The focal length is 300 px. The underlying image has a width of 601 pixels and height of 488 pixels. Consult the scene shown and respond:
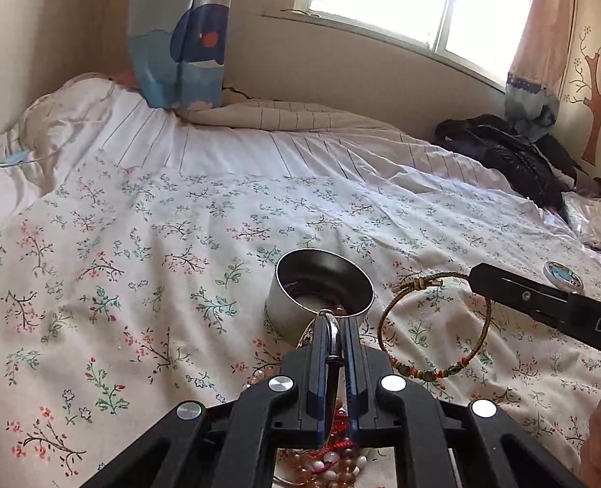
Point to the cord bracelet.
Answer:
(433, 322)

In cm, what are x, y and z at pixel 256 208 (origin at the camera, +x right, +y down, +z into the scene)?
(-7.0, -5.7, 46.6)

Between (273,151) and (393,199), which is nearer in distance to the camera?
(393,199)

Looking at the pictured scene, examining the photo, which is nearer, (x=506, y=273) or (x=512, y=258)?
(x=506, y=273)

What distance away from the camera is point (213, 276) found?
31.5 cm

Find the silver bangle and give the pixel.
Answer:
[331, 322]

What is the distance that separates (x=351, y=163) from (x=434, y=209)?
274 mm

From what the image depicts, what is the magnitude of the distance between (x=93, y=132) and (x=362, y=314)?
628 mm

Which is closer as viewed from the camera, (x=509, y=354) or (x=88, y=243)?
(x=509, y=354)

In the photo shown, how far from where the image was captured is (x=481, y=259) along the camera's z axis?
41.4 centimetres

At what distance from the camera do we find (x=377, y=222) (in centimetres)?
48.6

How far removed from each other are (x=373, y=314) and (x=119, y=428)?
0.273 meters

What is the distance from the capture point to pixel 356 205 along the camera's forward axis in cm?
53.6

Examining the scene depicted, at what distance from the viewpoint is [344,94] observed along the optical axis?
3.453ft

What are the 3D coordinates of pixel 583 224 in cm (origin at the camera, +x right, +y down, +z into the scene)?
(92.7, -7.4, 64.2)

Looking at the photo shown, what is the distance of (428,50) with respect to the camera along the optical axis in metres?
1.001

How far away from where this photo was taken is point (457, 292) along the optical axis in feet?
1.019

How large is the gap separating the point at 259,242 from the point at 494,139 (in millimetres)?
1020

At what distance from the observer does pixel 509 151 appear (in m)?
0.863
